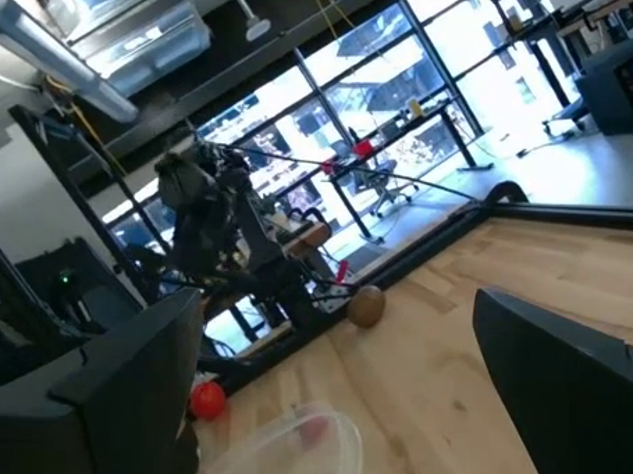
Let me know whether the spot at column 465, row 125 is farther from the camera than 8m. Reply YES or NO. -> NO
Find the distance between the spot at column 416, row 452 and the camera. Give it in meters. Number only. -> 0.39
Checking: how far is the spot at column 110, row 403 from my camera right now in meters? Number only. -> 0.06
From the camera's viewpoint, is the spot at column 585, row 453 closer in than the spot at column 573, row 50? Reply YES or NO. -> YES
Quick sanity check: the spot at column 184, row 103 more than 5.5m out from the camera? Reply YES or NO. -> NO
